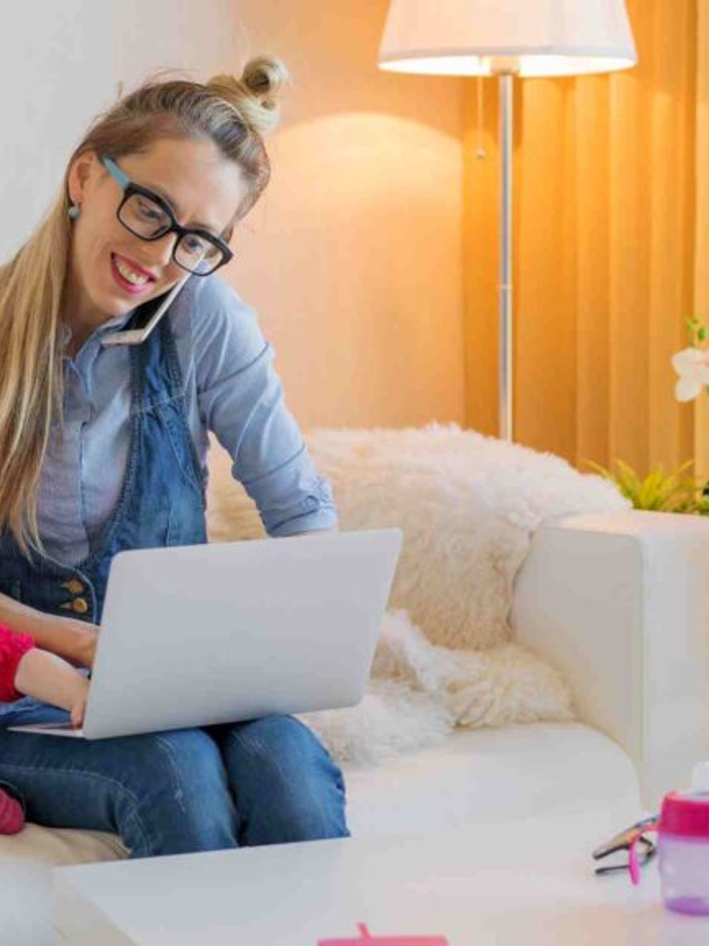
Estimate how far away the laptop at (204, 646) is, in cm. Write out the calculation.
Edge pixels: (8, 729), (365, 694)
Real span ≈ 32.1 cm
Span in the image = √((365 − 8)² + (729 − 694)²) = 359 px
Focal length ≈ 1870 px
Distance from the camera = focal length × real span ÷ span in the image = 1870 × 32.1 ÷ 359 = 167.2 cm
